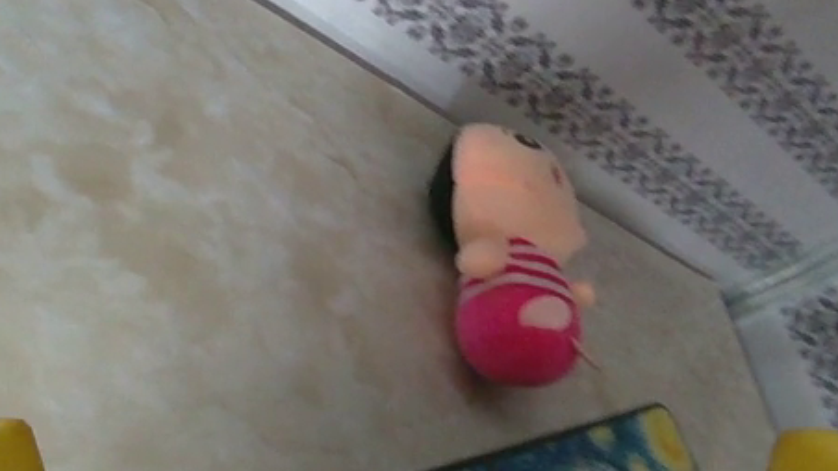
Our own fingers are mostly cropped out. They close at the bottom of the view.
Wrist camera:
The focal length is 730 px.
**Question:** Figure out the distance from the fingertips to the pink plush doll. I need it in centimeters. No need to be exact.
**Answer:** 37 centimetres

